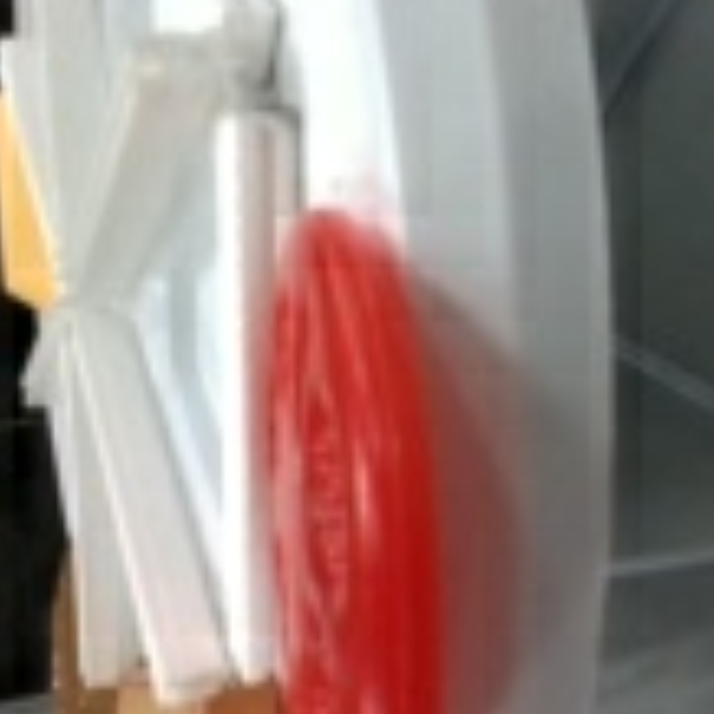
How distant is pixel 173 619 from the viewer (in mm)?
151

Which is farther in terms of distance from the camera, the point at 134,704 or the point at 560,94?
the point at 134,704

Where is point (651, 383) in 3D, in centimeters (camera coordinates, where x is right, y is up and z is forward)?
(5.8, -0.5, 19.5)

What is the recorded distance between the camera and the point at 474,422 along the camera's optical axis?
0.278 ft

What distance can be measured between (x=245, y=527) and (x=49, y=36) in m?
0.106

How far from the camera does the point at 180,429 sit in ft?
0.579

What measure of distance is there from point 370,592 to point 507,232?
0.033m

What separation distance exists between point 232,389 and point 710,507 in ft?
0.326

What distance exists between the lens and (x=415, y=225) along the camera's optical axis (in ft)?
0.278

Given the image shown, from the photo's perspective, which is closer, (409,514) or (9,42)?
(409,514)

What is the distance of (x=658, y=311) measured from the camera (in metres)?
0.192

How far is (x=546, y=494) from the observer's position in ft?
0.282

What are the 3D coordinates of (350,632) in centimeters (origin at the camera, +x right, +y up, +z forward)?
(0.0, -2.1, 7.5)

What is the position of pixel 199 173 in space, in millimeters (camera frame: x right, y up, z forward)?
(-23, 27, 145)

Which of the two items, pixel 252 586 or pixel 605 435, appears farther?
pixel 252 586

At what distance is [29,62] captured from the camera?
25.9cm

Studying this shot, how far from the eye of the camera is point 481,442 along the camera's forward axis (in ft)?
0.279

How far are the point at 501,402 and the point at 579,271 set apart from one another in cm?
1.3

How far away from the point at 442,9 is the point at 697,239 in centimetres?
11.3

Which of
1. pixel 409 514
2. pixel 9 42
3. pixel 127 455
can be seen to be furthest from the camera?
pixel 9 42

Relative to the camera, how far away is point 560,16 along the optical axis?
8.5cm

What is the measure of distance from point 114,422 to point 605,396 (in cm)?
11.2

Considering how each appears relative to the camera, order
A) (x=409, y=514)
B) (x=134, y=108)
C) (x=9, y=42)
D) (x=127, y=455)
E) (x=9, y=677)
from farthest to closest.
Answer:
(x=9, y=677) → (x=9, y=42) → (x=127, y=455) → (x=134, y=108) → (x=409, y=514)
